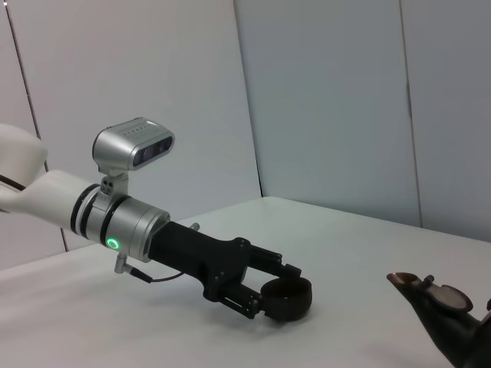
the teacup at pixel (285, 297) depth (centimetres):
43.9
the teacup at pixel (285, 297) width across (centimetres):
4.9
